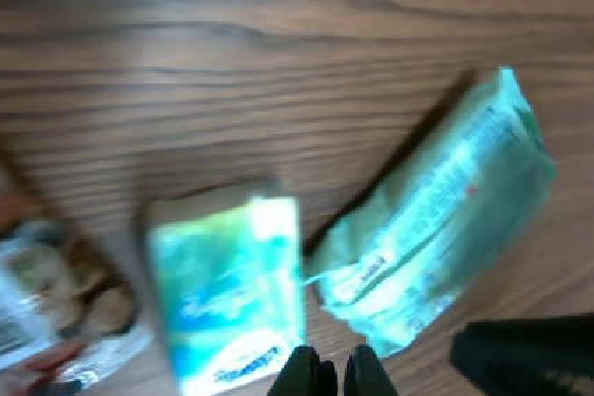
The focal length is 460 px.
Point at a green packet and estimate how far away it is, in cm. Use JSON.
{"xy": [403, 252], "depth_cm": 19.1}
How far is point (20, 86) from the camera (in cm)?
13.6
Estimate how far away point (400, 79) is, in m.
0.19
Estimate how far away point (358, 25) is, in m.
0.18
